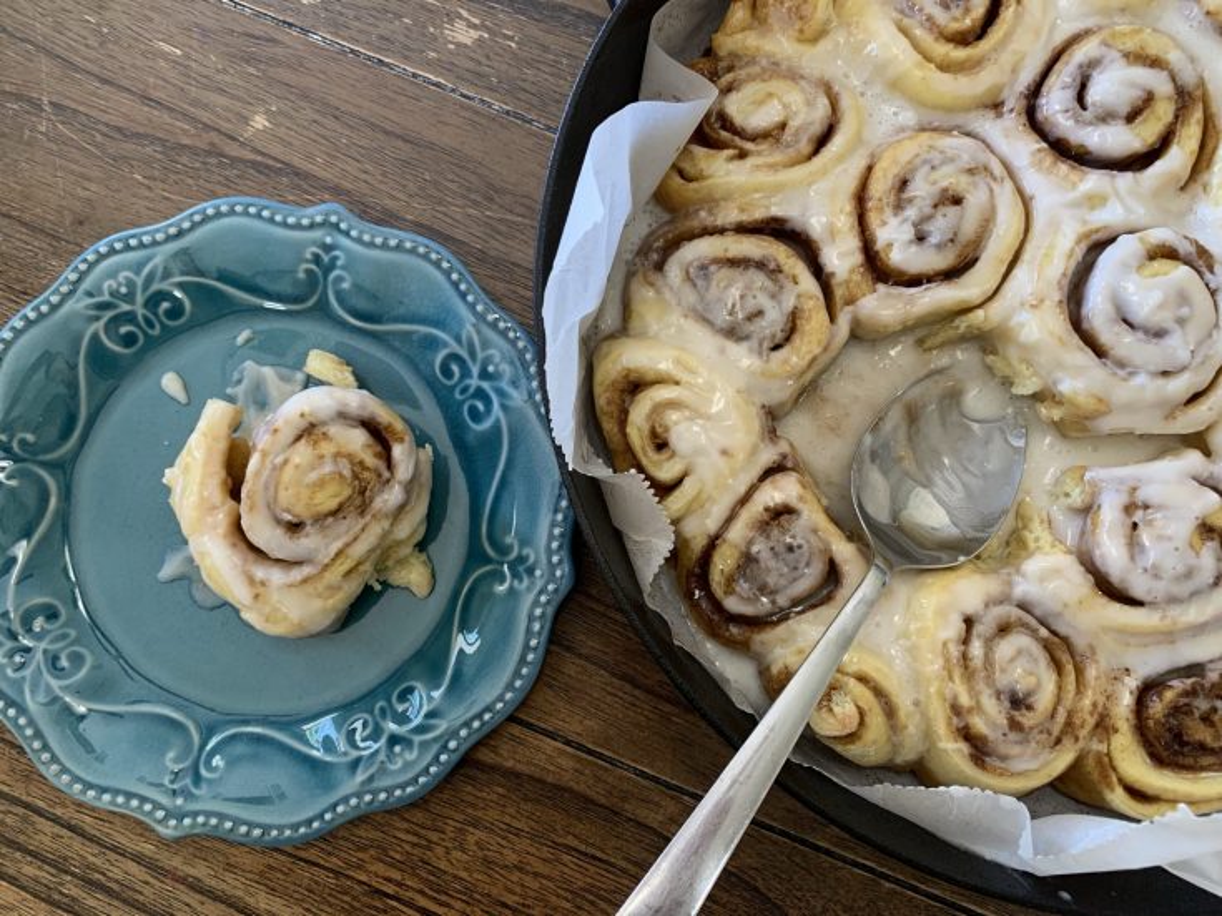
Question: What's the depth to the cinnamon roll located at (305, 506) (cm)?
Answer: The cinnamon roll located at (305, 506) sits 51.7 cm from the camera.

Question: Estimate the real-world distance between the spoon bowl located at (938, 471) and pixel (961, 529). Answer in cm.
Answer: The estimated distance from pixel (961, 529) to the spoon bowl located at (938, 471) is 2.1 cm.

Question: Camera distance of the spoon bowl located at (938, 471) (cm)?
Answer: The depth of the spoon bowl located at (938, 471) is 50.3 cm.

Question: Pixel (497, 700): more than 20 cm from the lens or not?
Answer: Yes

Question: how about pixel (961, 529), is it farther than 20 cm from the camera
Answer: Yes

